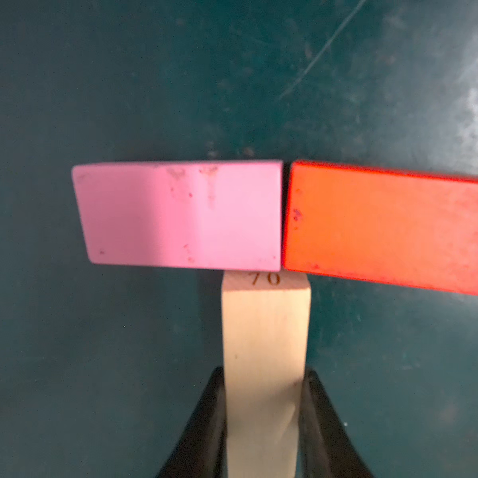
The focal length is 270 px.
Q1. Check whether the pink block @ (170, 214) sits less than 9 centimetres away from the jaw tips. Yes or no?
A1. Yes.

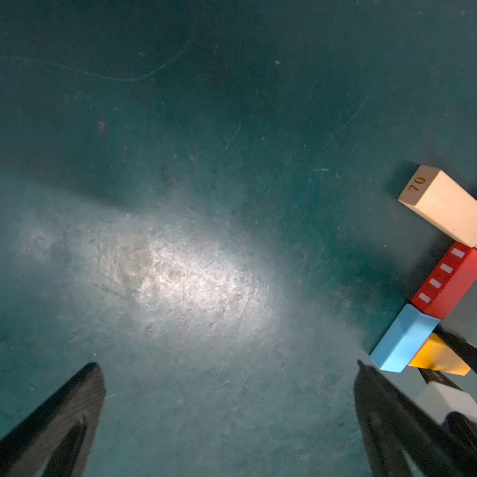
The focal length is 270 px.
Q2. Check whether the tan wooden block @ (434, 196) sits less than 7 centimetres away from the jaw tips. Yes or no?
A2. No.

